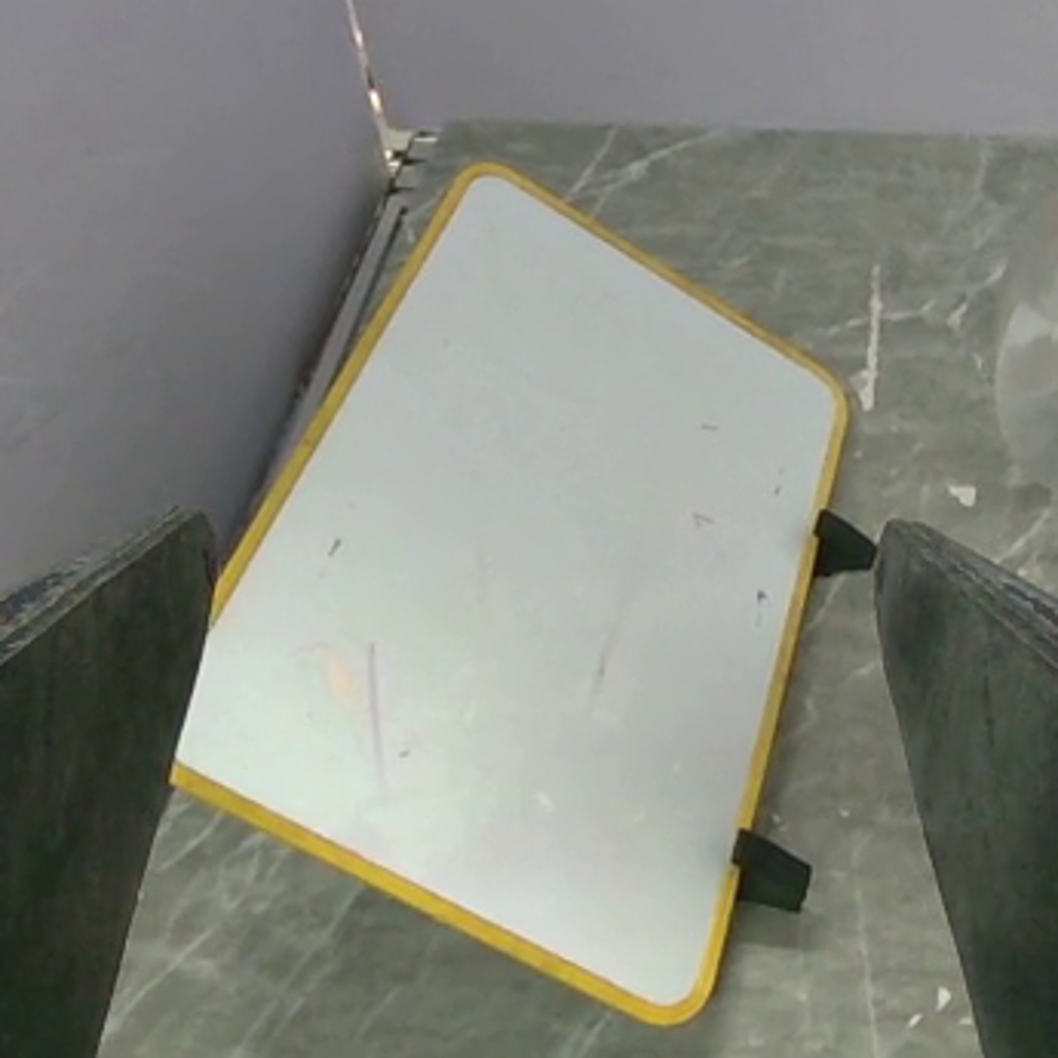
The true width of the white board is 0.209 metres.
